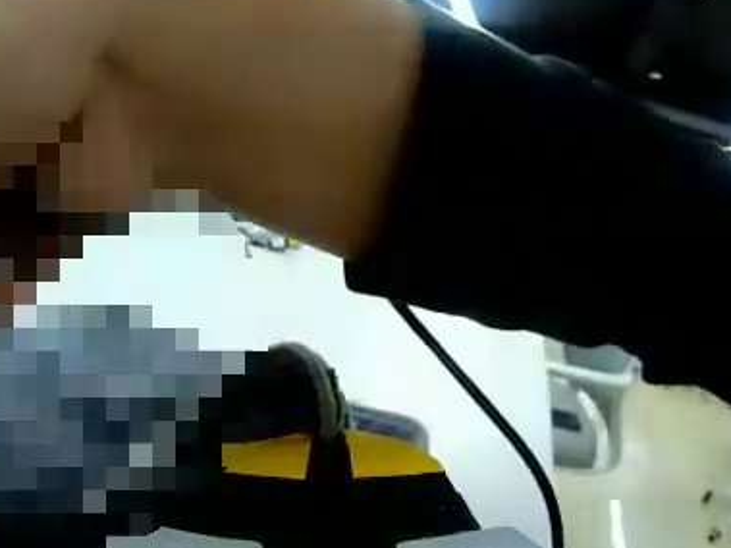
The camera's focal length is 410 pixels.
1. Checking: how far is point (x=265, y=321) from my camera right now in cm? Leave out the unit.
45.4
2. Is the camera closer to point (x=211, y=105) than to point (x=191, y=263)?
Yes
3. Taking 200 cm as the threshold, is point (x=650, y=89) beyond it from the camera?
Yes
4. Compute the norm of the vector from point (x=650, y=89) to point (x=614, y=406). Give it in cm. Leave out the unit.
419.9
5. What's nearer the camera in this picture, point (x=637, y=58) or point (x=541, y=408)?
point (x=541, y=408)
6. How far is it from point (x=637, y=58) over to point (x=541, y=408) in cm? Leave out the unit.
398.6
